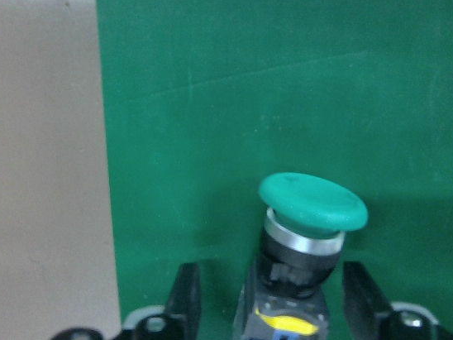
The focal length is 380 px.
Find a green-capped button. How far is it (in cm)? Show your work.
Pixel: (312, 206)
Endpoints: (259, 191), (365, 222)
Span in the image = √((365 - 259)² + (222 - 191)²) = 110 px
Real span ≈ 4.0 cm
Distance = focal length × real span / span in the image = 380 × 4.0 / 110 = 13.8 cm
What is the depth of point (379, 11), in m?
0.132
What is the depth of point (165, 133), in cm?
14.4
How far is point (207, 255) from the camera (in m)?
0.156
